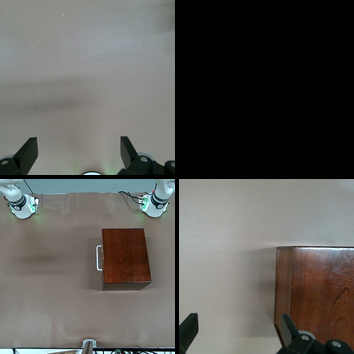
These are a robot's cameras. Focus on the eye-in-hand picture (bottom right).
**Work out how far left or right the box located at (323, 295) is from the claw.**
right 22.4 cm

**How far is the box located at (323, 295) in front of your fingers, counting only the gripper's forward direction?**
23.2 cm

